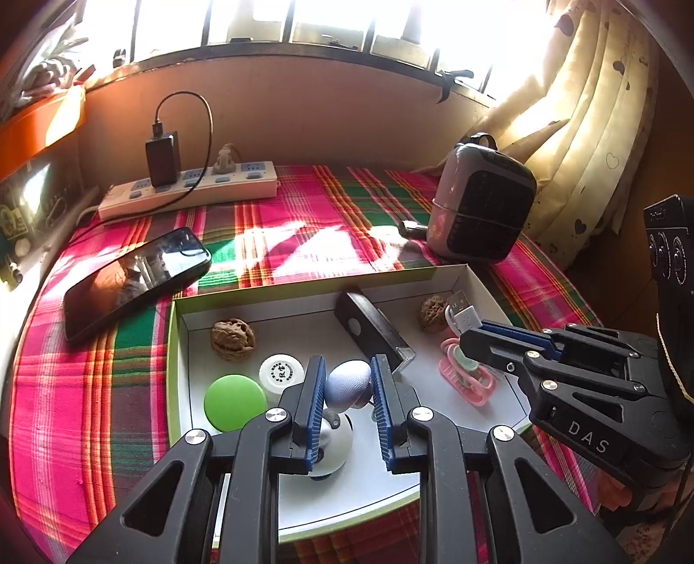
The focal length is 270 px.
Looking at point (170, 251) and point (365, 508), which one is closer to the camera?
point (365, 508)

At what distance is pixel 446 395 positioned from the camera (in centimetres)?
17.5

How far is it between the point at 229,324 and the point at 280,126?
385mm

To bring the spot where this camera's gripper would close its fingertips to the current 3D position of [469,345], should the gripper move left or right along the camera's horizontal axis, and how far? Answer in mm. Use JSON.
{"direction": "right", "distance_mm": 71}

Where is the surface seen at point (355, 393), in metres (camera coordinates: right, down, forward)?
(0.003, 0.039, 0.102)

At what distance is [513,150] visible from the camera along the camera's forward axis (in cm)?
39.9

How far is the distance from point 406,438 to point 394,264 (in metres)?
0.21

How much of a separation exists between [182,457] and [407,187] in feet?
1.53

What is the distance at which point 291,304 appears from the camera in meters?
0.19

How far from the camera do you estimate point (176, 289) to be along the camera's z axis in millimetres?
194

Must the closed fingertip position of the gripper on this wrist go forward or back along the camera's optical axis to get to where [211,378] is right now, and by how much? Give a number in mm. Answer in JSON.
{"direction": "forward", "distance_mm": 21}

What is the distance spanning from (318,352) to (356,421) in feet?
0.18

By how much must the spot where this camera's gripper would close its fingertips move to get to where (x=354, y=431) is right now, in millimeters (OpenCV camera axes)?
(5, 48, 18)

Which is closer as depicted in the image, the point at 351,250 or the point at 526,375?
the point at 526,375

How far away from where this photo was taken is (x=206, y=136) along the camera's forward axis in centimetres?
35.0

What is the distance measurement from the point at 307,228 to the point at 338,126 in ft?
0.86

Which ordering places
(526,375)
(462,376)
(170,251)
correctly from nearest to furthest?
1. (526,375)
2. (462,376)
3. (170,251)

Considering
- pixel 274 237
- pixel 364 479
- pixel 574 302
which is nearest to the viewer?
pixel 364 479

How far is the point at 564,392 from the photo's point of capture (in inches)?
2.94

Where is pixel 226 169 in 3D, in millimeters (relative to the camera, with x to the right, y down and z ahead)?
(-159, -166, 300)

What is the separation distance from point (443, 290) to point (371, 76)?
1.285ft

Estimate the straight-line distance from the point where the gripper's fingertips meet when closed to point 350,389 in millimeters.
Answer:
29

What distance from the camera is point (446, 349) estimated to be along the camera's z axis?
0.631ft

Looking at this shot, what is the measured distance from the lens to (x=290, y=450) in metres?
0.07

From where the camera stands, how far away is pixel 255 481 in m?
0.05

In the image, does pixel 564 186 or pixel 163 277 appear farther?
pixel 564 186

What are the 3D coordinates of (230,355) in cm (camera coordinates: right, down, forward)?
(-7.1, 3.7, 15.0)
